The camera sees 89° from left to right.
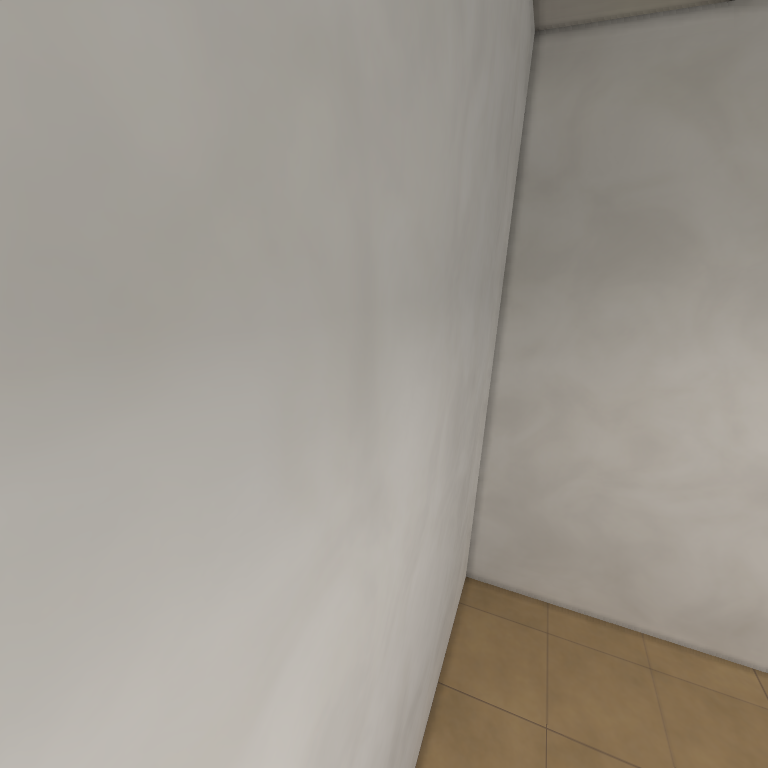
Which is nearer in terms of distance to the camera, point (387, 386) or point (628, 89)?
point (387, 386)

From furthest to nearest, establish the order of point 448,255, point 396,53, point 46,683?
point 448,255, point 396,53, point 46,683

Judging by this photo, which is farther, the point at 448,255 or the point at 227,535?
the point at 448,255

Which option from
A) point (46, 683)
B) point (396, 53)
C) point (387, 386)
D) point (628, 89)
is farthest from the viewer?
point (628, 89)

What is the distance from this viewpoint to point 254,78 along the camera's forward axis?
235 mm

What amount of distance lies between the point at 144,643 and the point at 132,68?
0.291m

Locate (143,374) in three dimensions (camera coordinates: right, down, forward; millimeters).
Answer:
(-121, -5, 197)

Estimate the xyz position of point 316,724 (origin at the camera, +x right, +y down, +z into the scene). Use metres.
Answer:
(-0.083, 0.420, 0.482)

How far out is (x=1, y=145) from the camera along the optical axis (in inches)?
5.31

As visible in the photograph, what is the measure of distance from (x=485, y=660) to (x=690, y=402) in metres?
1.470

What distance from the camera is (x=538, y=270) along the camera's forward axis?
169.7 centimetres

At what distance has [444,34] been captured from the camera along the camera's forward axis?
1.768ft

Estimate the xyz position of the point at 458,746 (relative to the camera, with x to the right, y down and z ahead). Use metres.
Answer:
(0.287, 1.396, 1.504)

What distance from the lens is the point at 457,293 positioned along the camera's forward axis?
2.879 ft

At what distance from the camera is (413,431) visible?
27.64 inches

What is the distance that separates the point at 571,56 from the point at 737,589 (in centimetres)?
234.4

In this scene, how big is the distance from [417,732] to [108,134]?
5.870ft

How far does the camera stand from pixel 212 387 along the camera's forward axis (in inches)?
9.50

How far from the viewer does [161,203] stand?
0.192 m

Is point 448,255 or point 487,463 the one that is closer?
point 448,255

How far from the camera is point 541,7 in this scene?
1330 millimetres

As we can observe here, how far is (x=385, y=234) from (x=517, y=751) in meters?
1.960

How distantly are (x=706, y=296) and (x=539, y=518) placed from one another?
48.65 inches
